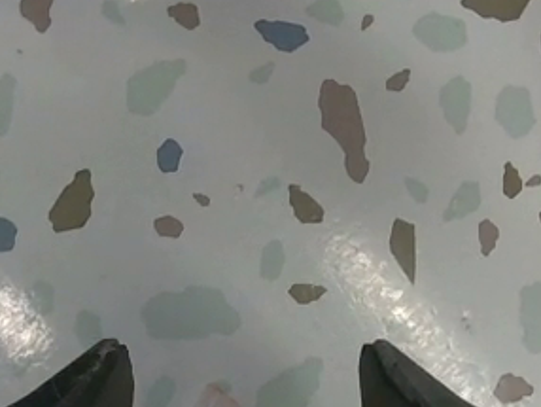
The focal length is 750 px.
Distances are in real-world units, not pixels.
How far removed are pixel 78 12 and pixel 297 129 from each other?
0.074 m

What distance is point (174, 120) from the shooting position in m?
0.221

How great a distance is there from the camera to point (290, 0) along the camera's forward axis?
22.7cm

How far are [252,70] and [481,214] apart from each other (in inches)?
3.11

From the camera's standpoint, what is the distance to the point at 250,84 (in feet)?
0.732

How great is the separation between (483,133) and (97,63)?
11.5cm

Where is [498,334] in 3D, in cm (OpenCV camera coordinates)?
(6.5, 3.8, 21.3)

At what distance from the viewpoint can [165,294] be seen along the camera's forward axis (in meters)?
0.212

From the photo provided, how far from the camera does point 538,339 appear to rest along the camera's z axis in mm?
213

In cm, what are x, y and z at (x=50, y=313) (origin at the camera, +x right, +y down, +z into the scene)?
(-6.3, 3.2, 21.0)

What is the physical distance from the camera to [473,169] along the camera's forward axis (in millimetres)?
221

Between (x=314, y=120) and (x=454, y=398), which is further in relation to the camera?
(x=314, y=120)

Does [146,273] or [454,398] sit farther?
[146,273]

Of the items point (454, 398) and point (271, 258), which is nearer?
point (454, 398)

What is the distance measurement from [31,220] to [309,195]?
0.081 m

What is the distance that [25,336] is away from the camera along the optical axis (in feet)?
0.686

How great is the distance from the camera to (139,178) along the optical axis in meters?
0.217

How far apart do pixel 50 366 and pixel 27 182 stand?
54mm

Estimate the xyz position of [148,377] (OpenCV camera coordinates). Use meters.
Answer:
(-0.035, 0.050, 0.208)

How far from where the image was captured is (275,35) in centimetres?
22.6

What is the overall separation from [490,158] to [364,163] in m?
0.037
